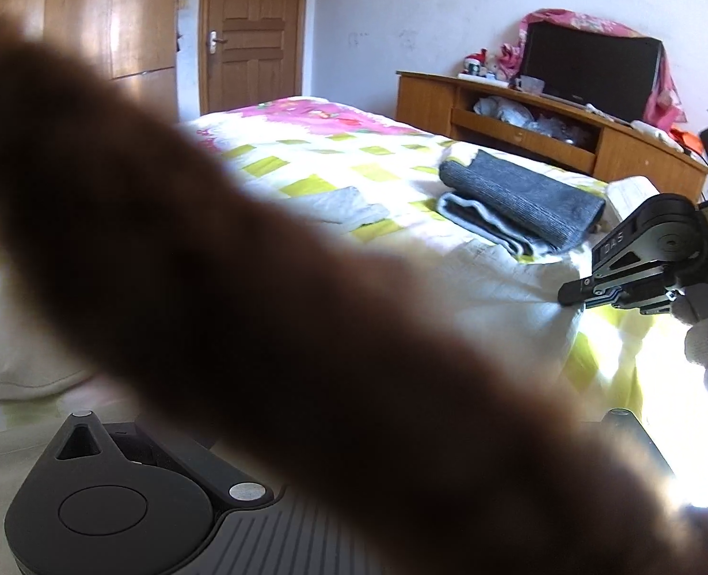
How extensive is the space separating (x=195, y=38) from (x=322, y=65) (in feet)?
3.65

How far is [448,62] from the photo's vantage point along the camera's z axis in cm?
171.4

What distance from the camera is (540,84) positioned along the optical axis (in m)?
1.19

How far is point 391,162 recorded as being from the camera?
555 millimetres

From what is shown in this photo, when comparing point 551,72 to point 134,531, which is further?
point 551,72

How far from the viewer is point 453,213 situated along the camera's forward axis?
41.6 cm

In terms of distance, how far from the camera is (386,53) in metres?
2.05

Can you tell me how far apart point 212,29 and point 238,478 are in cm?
305.8

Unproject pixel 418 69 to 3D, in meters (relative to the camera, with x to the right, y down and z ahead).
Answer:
(0.399, -1.370, 1.903)

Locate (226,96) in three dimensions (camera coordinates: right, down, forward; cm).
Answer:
(-103.1, -156.5, 246.6)

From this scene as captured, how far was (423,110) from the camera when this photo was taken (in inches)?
57.02

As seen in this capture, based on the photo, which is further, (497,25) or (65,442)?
(497,25)

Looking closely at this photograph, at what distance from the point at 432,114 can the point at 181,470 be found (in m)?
1.62

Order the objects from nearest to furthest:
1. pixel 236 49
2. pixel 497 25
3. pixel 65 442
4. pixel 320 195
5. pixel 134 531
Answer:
pixel 134 531 → pixel 65 442 → pixel 320 195 → pixel 497 25 → pixel 236 49

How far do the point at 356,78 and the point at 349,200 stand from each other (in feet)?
8.12

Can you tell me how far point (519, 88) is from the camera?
125.5 cm

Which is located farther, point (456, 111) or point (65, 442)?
point (456, 111)

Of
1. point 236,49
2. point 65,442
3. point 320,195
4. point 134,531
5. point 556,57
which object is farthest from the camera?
point 236,49

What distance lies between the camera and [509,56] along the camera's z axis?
130.4cm

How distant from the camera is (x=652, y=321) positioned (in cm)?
25.0

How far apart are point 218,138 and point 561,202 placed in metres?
0.64

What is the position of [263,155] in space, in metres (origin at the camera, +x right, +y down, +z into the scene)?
(-0.145, -0.212, 0.529)

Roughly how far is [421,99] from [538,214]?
1.35 meters
